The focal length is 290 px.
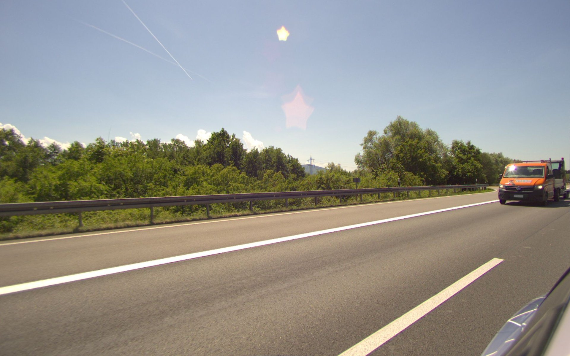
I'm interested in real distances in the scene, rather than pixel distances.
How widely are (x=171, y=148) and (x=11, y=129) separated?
144ft

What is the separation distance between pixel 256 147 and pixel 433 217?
6103 cm

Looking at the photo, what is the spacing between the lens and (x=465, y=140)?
144 feet

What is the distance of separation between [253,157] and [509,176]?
181 feet

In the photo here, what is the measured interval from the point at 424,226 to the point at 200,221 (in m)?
6.93

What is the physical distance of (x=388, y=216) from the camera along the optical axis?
10.6 meters

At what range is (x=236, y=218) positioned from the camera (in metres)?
10.4

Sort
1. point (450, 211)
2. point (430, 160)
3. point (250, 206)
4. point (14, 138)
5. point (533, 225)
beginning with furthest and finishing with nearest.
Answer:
point (14, 138) > point (430, 160) > point (250, 206) > point (450, 211) > point (533, 225)

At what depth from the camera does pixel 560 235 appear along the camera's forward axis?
24.1ft

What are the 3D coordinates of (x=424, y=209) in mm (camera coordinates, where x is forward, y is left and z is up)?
(12706, -6176, -1454)

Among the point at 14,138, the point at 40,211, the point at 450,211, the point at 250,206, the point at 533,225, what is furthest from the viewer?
the point at 14,138

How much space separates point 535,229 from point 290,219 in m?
6.96

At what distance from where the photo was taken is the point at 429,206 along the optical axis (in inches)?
551

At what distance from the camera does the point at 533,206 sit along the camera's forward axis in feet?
46.8

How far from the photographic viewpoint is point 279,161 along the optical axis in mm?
75405

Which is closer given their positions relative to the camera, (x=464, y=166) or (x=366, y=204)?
(x=366, y=204)

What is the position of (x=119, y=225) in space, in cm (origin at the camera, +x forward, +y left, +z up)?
(870, 477, -143)

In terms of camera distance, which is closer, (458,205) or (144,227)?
(144,227)

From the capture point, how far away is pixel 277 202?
15729 mm

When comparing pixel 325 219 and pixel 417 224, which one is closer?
pixel 417 224

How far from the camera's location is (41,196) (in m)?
12.7

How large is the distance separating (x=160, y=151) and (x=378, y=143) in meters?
52.4

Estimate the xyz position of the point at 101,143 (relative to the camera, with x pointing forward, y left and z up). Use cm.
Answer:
(1857, 1129, 188)
